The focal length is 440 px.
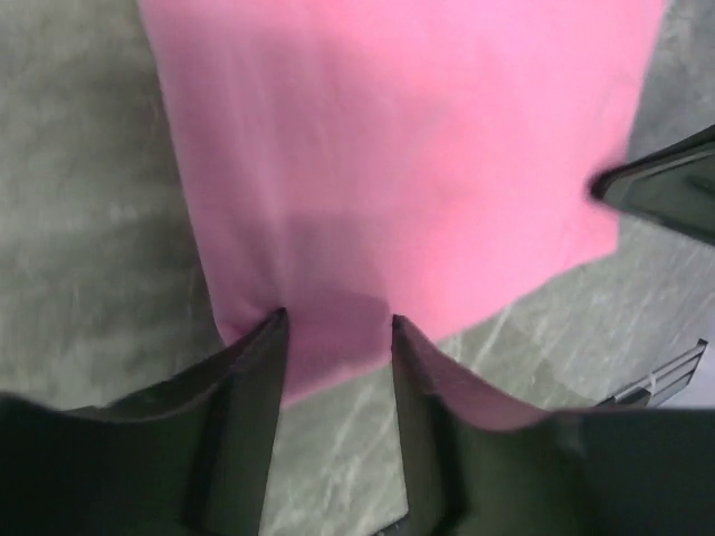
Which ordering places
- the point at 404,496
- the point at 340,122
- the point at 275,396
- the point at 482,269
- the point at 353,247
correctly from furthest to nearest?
the point at 482,269
the point at 353,247
the point at 340,122
the point at 275,396
the point at 404,496

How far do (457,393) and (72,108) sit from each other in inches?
4.35

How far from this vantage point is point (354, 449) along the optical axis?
224 mm

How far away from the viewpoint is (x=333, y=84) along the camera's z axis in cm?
13.6

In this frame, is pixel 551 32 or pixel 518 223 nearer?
pixel 551 32

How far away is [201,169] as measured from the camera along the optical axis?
0.13 meters

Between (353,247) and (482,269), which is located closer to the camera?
(353,247)

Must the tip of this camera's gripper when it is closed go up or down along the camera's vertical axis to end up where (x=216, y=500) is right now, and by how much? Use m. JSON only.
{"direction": "down", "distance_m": 0.021}

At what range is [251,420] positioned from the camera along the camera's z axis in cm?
9.5

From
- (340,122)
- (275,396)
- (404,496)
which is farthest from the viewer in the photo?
(340,122)

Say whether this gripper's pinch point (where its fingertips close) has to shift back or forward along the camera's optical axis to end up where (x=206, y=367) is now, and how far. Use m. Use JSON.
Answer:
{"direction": "back", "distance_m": 0.055}

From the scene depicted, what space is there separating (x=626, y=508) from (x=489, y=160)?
0.17 meters

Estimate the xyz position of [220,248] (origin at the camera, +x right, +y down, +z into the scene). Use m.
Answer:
(-0.042, -0.007, 0.137)

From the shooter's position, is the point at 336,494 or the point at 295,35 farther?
the point at 336,494

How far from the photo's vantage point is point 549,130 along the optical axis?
7.53 inches

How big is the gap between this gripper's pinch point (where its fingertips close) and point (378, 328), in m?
0.04

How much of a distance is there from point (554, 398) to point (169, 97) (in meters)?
0.36

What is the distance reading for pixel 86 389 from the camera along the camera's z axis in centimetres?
13.3

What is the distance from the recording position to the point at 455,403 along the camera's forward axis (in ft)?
0.24

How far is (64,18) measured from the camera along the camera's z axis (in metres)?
0.10

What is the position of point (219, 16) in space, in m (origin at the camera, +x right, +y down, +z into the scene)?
(-0.035, -0.066, 0.112)

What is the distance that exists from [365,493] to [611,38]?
10.09 inches

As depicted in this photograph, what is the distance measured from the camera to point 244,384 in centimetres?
8.9

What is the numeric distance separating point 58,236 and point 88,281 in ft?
0.05

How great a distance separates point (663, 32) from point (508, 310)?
180 mm

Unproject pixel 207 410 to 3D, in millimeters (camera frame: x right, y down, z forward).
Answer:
(-24, 23, 70)

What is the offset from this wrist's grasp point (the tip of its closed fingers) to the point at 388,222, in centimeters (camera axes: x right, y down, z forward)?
(1.8, -3.6, 1.7)
